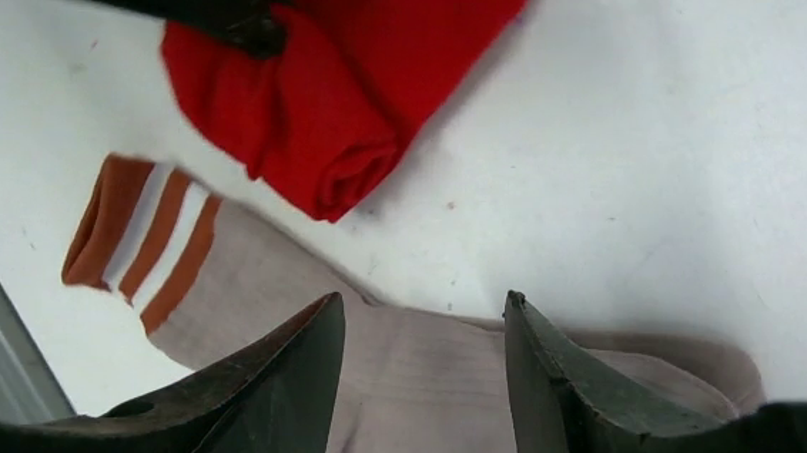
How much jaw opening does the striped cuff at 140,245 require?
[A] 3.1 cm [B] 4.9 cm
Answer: [B] 4.9 cm
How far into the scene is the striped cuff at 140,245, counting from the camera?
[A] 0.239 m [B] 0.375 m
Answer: [A] 0.239 m
